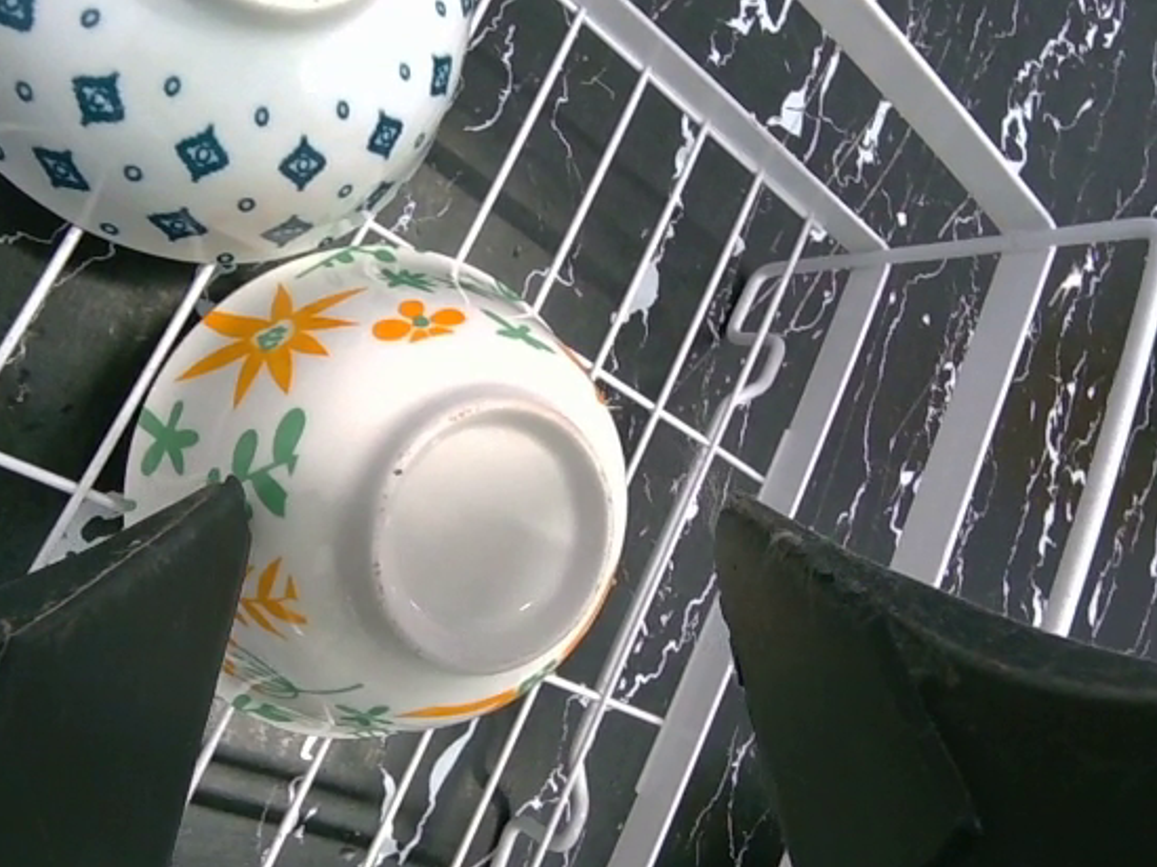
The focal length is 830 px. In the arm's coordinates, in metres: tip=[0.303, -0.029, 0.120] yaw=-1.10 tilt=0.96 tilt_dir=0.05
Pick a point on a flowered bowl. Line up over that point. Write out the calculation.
Flowered bowl: pixel (421, 447)
Where the gripper would land: (477, 506)
Offset right in the picture ≈ -0.016 m
Offset up in the picture ≈ 0.012 m
Picture right, in the arm's axes = (cos(yaw), sin(yaw)) = (cos(-1.10), sin(-1.10)) = (0.454, -0.891)
Picture up, in the arm's axes = (-sin(yaw), cos(yaw)) = (0.891, 0.454)
Move = offset right × picture right + offset up × picture up = -0.016 × (0.454, -0.891) + 0.012 × (0.891, 0.454) = (0.003, 0.020) m
Goal = tip + move = (0.303, -0.029) + (0.003, 0.020) = (0.306, -0.009) m
Distance to move = √(0.003² + 0.020²) = 0.02022 m
Lined up already (within 0.02 m)? 0.02022 ≥ 0.02, so no
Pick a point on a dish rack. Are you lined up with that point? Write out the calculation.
Dish rack: pixel (1000, 344)
Where the gripper would land: (477, 506)
Offset right in the picture ≈ 0.163 m
Offset up in the picture ≈ 0.033 m
Picture right, in the arm's axes = (cos(yaw), sin(yaw)) = (cos(-1.10), sin(-1.10)) = (0.454, -0.891)
Picture up, in the arm's axes = (-sin(yaw), cos(yaw)) = (0.891, 0.454)
Move = offset right × picture right + offset up × picture up = 0.163 × (0.454, -0.891) + 0.033 × (0.891, 0.454) = (0.103, -0.130) m
Goal = tip + move = (0.303, -0.029) + (0.103, -0.130) = (0.406, -0.159) m
Distance to move = √(0.103² + (-0.130)²) = 0.166 m
Lined up (within 0.02 m)? 0.166 ≥ 0.02, so no
